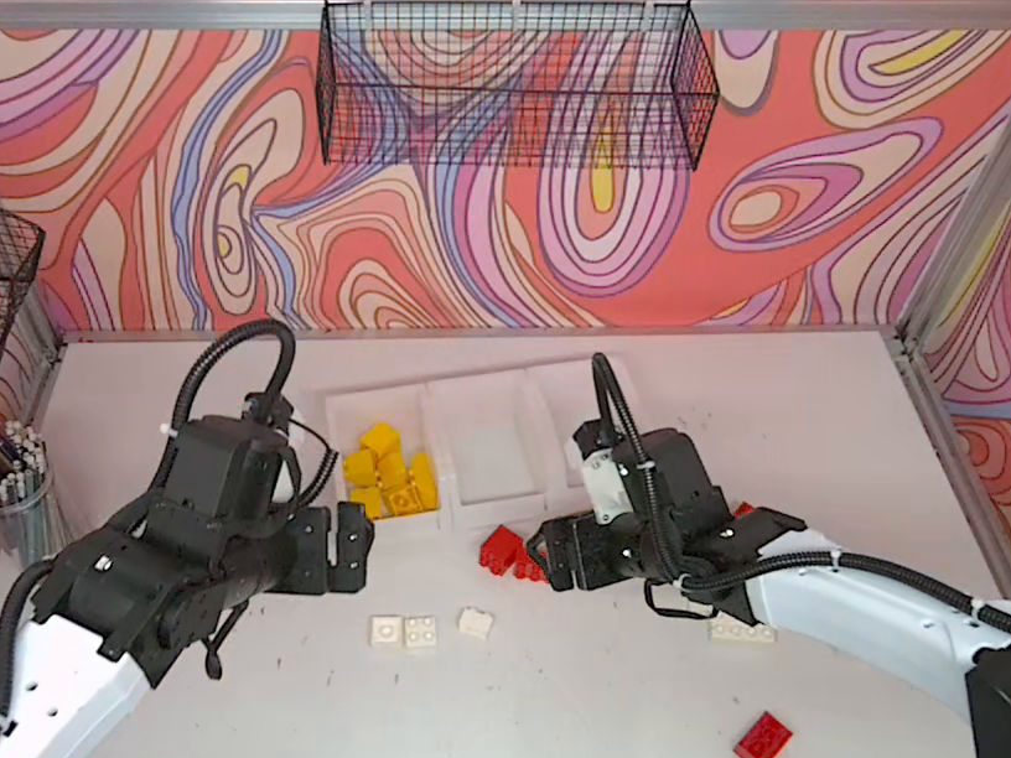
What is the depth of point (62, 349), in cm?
125.2
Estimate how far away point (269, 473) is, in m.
0.572
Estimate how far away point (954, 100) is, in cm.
103.5
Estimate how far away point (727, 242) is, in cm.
119.4
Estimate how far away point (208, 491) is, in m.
0.543
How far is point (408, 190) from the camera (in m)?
1.129
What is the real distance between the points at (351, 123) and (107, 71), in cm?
27.3
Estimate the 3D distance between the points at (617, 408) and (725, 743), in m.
0.397
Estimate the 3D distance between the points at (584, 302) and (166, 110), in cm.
59.3
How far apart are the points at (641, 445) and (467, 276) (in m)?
0.573
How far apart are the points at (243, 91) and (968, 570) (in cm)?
98.0
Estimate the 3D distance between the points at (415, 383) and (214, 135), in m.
0.373
